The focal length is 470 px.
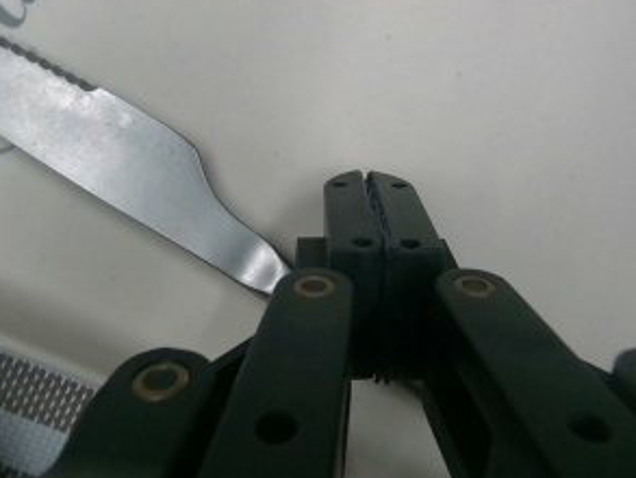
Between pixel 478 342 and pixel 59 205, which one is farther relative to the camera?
pixel 59 205

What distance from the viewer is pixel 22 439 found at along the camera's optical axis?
0.11 m

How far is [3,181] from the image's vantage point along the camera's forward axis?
104mm

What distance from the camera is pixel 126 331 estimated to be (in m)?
0.11

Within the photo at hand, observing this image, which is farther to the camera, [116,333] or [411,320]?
[116,333]

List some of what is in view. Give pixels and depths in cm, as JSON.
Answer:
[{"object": "knife", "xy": [105, 135], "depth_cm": 10.6}]

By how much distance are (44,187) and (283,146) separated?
53 millimetres

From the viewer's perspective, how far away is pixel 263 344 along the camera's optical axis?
6.3cm

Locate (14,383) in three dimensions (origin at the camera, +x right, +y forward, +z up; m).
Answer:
(-0.068, 0.108, -0.032)

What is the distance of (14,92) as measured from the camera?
104 millimetres

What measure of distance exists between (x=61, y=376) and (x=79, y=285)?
2.2cm

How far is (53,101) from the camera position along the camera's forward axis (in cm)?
10.5

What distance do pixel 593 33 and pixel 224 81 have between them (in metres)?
0.09

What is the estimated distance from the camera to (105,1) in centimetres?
10.6

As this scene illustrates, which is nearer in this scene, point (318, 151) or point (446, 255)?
point (446, 255)

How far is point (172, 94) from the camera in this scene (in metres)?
0.11

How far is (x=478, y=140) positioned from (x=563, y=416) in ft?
0.26

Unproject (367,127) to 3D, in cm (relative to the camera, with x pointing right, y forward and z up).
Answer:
(1.2, 11.1, 2.6)
